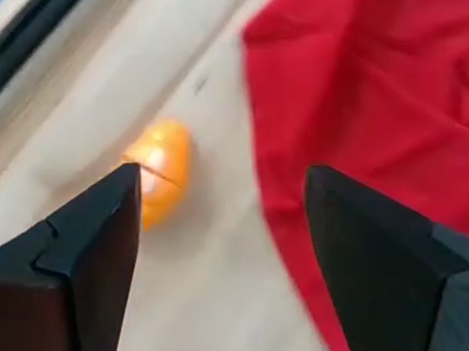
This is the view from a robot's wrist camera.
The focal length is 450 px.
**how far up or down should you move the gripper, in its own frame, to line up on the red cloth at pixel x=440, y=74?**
1.2 inches down

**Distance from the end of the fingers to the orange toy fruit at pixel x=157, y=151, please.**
6.7 inches

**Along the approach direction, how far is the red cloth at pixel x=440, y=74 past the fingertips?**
8.4 inches

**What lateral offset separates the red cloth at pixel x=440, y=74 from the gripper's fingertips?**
6.6 inches right

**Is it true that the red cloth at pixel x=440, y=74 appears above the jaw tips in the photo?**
yes

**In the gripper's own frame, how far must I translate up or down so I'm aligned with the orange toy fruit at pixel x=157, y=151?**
2.5 inches down

